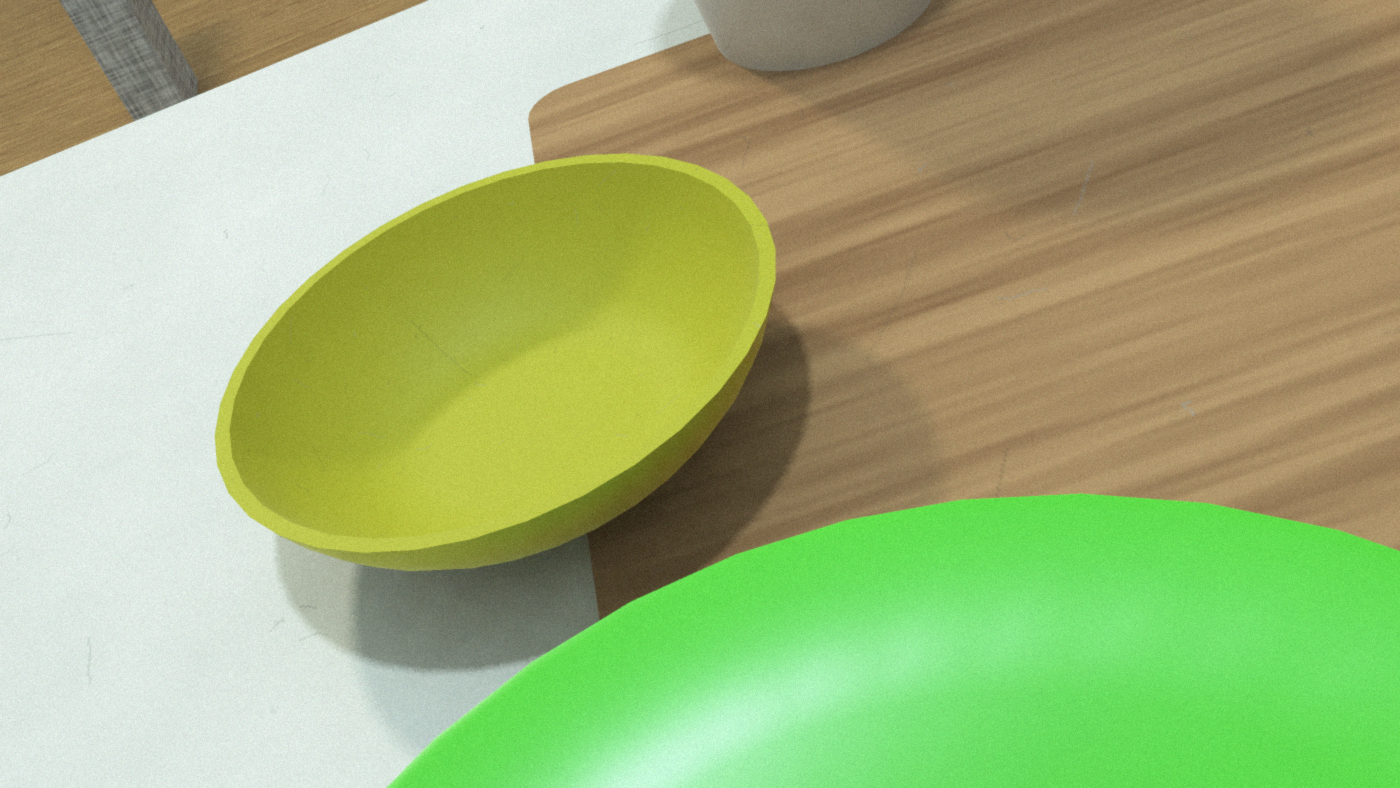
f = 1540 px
1. Estimate depth: the bowl located at (501, 364). (in centimeters) No need to be exact.
Around 32cm.
2. distance from camera to the surface at (529, 327) (centimeters)? No need to be exact.
Around 32cm.
3. Which is at a greater distance from the camera, the surface at (594, 752) or the surface at (438, 288)?
The surface at (438, 288).
4. How far does the surface at (867, 211) lie from the point of view of this shot (centimeters)? No need to be exact.
Around 33cm.
5. Where along the depth axis is the surface at (607, 442), counting from the camera (centimeters)? No need to be exact.
Around 29cm.
